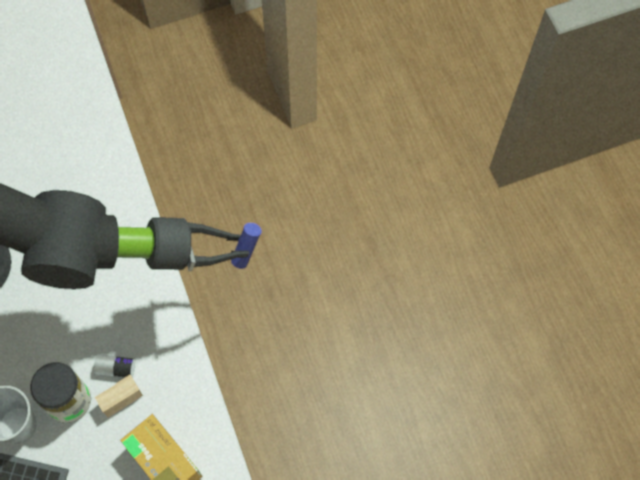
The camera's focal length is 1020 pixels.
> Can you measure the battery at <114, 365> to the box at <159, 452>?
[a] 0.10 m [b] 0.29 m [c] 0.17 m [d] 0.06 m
c
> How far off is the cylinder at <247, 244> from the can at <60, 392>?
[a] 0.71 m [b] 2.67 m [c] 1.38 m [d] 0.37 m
d
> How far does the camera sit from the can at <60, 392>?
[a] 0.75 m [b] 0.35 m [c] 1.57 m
c
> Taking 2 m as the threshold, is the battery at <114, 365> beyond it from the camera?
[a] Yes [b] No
b
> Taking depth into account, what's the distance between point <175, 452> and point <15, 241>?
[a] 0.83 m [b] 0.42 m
b
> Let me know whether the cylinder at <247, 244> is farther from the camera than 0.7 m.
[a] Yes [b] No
a
